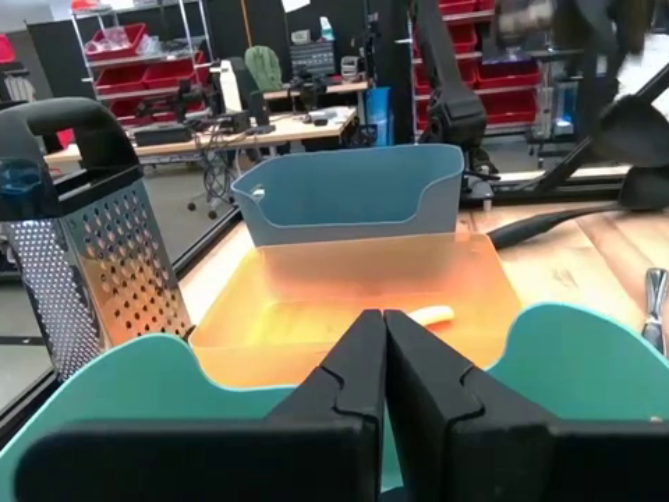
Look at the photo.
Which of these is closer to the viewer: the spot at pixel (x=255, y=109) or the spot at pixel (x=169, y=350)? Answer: the spot at pixel (x=169, y=350)
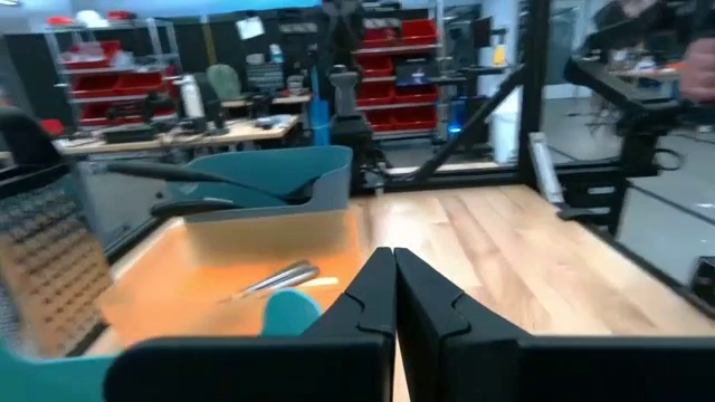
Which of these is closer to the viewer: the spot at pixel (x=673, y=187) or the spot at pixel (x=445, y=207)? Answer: the spot at pixel (x=445, y=207)
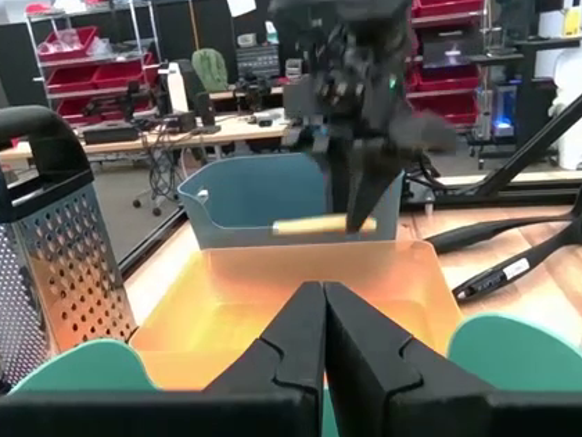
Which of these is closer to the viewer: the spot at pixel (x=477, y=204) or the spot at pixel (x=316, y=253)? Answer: the spot at pixel (x=316, y=253)
